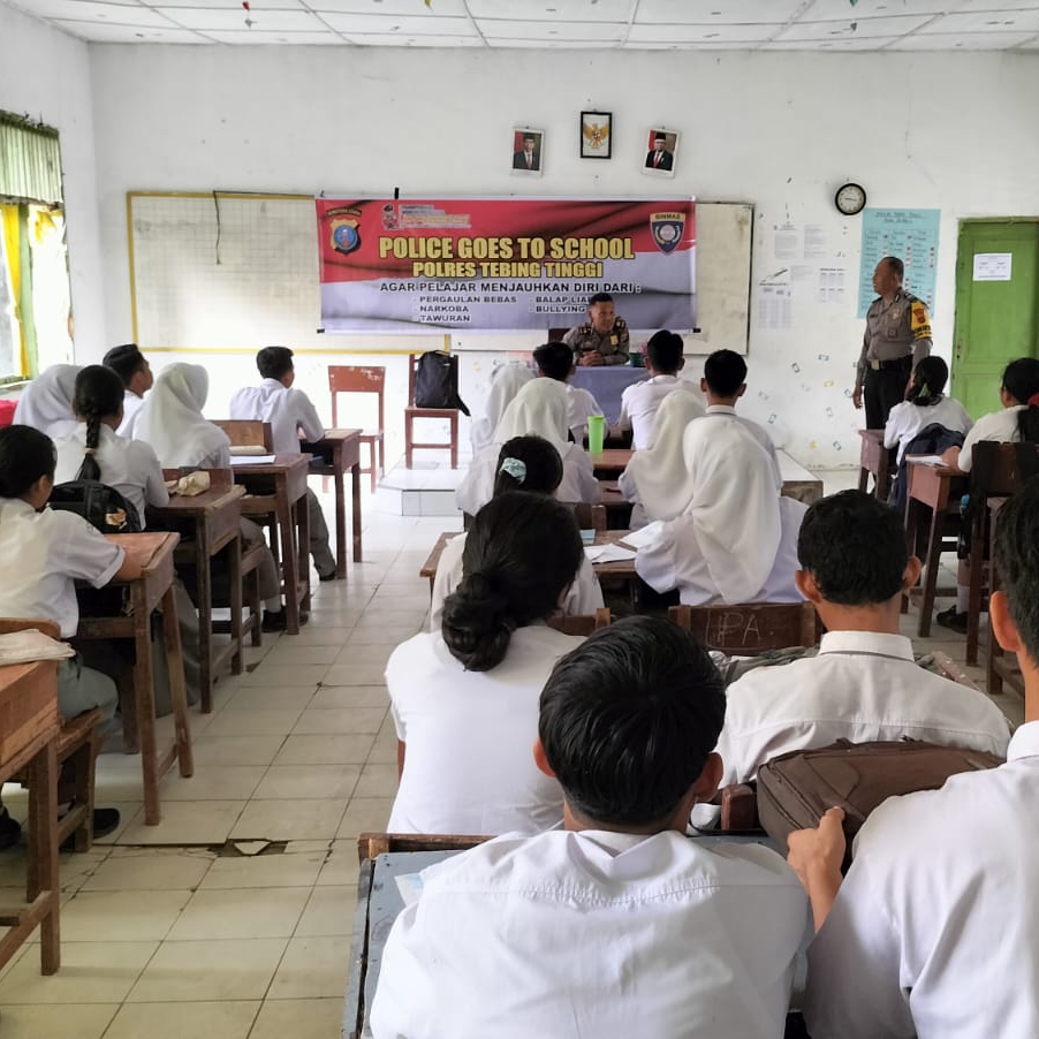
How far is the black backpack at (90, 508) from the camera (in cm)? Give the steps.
Opposite edges: (54, 485), (143, 529)
Physical span ≈ 28.5 cm
Span in the image = √((143 − 54)² + (529 − 485)²) = 99 px
Focal length ≈ 1260 px
Distance = focal length × physical span / span in the image = 1260 × 28.5 / 99 = 362.7 cm
